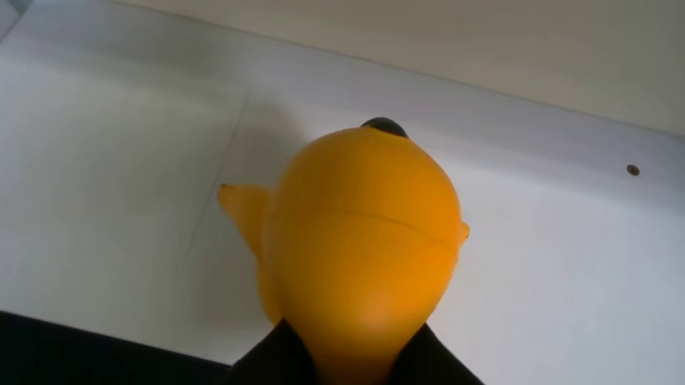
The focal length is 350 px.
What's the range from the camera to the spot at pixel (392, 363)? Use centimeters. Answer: 6.3 cm
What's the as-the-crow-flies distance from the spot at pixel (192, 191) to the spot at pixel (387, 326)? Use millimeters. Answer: 147 mm
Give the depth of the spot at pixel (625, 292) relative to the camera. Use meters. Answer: 0.180 m
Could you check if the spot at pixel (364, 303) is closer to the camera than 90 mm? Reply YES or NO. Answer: YES
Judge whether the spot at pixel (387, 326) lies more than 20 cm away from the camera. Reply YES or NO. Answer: NO
